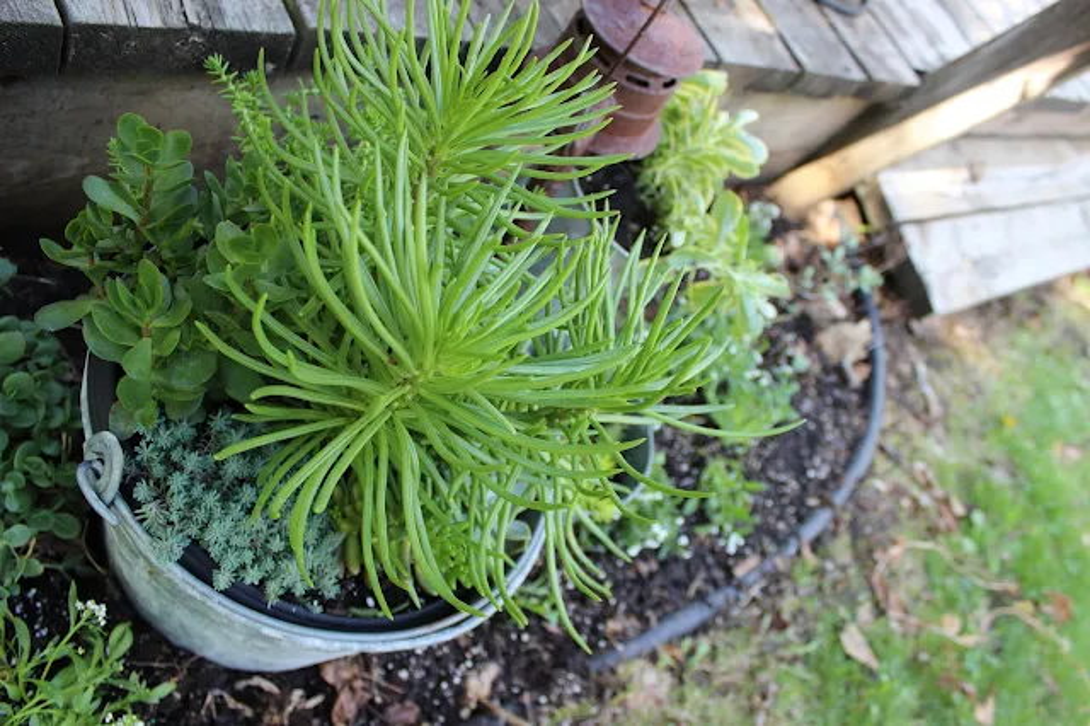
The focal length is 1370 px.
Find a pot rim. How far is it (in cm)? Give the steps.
Position in the image: (268, 621)
Edge pixels: (80, 488), (472, 628)
Apparent span = √((472 − 80)² + (628 − 488)²) = 416 px
Physical span ≈ 25.0 cm
Depth = focal length × physical span ÷ apparent span = 1370 × 25.0 ÷ 416 = 82.3 cm
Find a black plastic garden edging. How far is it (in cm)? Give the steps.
Position in the image: (791, 547)
Edge pixels: (600, 670), (883, 339)
Apparent span = √((883 − 600)² + (670 − 339)²) = 435 px
Physical span ≈ 38.8 cm
Depth = focal length × physical span ÷ apparent span = 1370 × 38.8 ÷ 435 = 122.2 cm
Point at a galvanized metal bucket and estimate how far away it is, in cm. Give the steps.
Position in the image: (217, 610)
Edge pixels: (84, 493), (477, 626)
Apparent span = √((477 − 84)² + (626 − 493)²) = 415 px
Physical span ≈ 24.8 cm
Depth = focal length × physical span ÷ apparent span = 1370 × 24.8 ÷ 415 = 81.9 cm
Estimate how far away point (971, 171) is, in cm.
167.0
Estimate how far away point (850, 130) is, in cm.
146.4
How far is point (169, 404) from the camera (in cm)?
77.1
